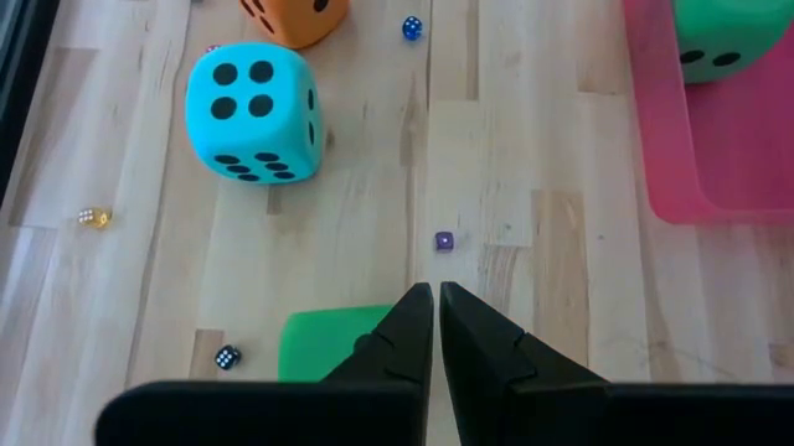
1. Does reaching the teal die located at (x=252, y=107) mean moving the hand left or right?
left
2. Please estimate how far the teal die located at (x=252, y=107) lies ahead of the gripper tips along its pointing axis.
0.182 m
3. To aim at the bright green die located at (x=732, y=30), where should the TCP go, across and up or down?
right by 0.225 m, up by 0.090 m
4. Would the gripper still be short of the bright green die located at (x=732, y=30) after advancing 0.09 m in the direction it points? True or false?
true
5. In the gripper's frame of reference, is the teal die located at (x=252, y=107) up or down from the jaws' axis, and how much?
up by 0.039 m
